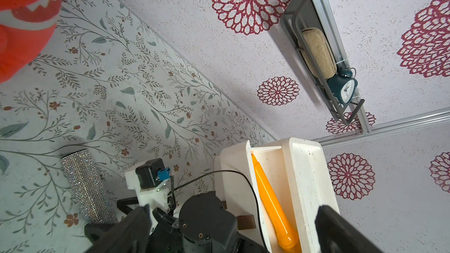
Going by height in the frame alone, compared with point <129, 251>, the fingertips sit higher.
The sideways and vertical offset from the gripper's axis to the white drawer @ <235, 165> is 0.006 m to the left and 0.166 m down.
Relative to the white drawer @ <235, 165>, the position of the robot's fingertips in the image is lower.
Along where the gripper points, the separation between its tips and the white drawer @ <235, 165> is 0.218 m.
